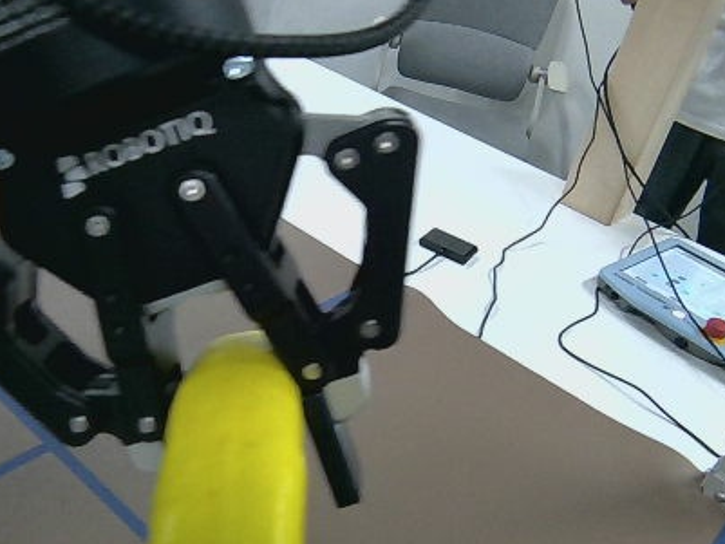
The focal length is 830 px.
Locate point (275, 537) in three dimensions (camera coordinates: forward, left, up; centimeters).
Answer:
(16.4, 1.7, -5.3)

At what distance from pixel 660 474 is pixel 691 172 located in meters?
0.943

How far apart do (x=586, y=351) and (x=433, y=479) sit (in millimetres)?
459

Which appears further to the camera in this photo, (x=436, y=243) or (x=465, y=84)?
(x=465, y=84)

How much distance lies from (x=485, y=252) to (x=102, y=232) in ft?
3.384

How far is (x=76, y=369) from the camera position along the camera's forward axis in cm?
23.3

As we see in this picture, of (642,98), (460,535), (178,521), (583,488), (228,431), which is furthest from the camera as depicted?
(642,98)

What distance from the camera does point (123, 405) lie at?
22.4 cm

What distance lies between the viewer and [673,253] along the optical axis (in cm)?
125.0

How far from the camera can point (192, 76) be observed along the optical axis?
0.190m

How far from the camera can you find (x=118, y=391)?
224 mm

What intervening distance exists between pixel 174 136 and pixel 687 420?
0.900 meters

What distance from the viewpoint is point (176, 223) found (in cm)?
20.3

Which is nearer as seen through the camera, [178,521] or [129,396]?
[178,521]

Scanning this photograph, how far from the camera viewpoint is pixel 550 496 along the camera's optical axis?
661 millimetres

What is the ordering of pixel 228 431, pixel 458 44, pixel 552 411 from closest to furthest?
1. pixel 228 431
2. pixel 552 411
3. pixel 458 44

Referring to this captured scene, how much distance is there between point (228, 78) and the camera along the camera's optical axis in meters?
0.192

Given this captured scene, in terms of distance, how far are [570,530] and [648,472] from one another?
115 millimetres

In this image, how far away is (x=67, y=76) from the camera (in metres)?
0.186

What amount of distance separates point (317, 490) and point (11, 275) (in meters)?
0.437

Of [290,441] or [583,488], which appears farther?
[583,488]

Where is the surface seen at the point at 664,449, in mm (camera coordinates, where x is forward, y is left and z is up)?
(739, -262, -155)

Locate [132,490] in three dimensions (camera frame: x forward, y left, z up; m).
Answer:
(0.574, 0.162, -0.155)
